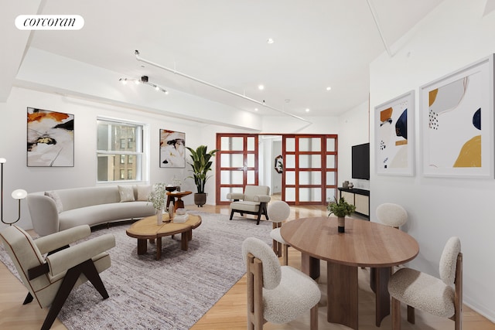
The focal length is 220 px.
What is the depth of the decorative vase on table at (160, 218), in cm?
345.1
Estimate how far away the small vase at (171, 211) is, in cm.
376.8
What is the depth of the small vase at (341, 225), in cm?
211.1
